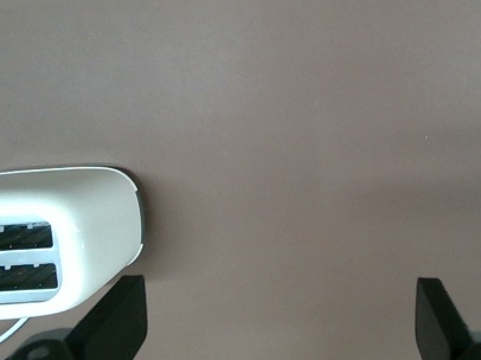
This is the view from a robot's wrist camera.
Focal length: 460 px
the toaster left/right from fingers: left by 28.8cm
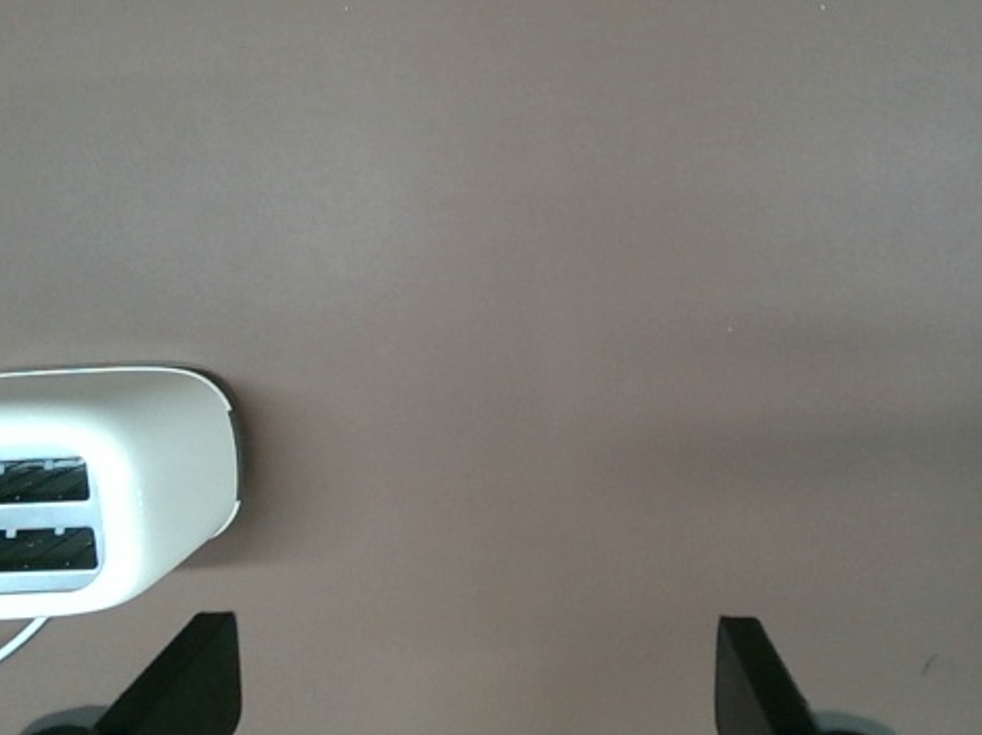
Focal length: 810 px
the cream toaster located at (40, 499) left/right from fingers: left by 28.1cm
